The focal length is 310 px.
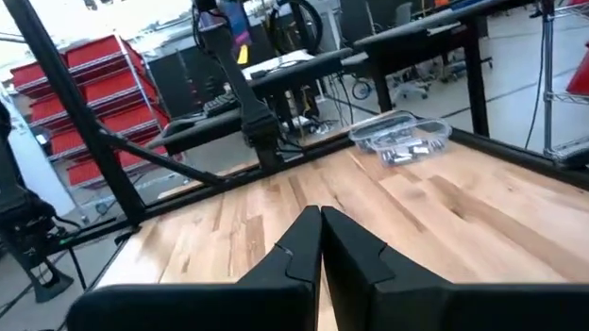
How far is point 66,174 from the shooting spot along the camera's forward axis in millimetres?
3473

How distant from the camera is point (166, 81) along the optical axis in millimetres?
3493

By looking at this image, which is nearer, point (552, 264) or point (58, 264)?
point (552, 264)

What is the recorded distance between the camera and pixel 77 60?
10.733 feet

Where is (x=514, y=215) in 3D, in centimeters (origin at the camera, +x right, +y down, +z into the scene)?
(26.6, 6.0, 36.8)

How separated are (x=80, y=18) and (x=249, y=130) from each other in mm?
3686

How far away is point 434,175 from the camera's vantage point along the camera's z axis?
1.687 ft

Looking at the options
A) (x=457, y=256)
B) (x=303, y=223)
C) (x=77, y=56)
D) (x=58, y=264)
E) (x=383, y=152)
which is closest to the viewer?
(x=303, y=223)

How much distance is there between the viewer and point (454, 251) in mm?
346

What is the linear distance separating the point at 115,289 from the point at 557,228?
42.6cm

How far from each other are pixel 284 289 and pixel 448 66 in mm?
4290

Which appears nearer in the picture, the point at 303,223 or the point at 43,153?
the point at 303,223

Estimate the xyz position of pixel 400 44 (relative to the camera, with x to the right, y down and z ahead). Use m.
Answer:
(0.459, -0.522, 1.326)

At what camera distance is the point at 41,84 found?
126.00 inches

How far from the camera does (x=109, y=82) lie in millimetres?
3408

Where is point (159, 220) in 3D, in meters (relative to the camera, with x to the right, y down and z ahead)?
(-0.325, 0.132, 0.737)

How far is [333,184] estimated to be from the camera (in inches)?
24.01

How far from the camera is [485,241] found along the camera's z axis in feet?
1.126

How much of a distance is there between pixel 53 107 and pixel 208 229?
12.291ft

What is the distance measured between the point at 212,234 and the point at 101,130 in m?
0.365

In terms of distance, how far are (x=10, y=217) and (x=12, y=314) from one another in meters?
2.229

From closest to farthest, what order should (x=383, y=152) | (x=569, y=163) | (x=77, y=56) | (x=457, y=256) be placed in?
(x=457, y=256) → (x=569, y=163) → (x=383, y=152) → (x=77, y=56)
